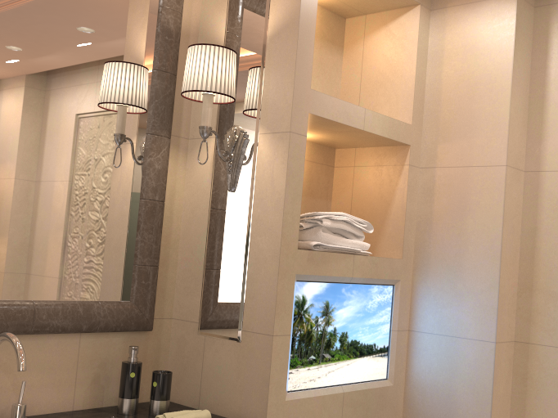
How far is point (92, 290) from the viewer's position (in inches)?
92.0

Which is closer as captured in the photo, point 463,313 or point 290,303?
point 290,303

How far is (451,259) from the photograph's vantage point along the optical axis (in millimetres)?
2699

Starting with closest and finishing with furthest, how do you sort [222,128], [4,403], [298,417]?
[4,403], [298,417], [222,128]

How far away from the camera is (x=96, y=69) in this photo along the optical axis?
234 centimetres

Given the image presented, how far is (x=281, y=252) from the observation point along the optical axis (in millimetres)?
2273

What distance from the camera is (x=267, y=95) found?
238 centimetres

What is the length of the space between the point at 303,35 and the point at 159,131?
0.58m

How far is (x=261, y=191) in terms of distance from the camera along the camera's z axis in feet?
7.72

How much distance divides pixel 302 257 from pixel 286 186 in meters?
0.24

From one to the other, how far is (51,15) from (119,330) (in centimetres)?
100

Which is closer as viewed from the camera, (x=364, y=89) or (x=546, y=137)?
(x=546, y=137)

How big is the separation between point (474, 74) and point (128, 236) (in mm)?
1406

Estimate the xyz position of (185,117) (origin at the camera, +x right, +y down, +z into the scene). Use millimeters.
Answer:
(-332, -326, 2621)

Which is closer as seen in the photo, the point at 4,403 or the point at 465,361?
the point at 4,403

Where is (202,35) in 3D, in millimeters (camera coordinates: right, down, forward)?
(-273, -624, 2644)

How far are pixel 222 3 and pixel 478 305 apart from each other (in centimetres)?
142

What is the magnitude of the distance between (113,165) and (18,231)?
38 centimetres

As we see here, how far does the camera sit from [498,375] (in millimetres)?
2558

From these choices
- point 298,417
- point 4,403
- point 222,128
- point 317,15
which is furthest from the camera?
point 317,15

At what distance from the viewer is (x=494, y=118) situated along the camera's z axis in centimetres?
264

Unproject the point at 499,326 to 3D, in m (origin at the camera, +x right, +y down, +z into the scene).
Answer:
(0.79, 0.42, 2.56)

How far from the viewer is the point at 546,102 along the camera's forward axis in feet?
8.72
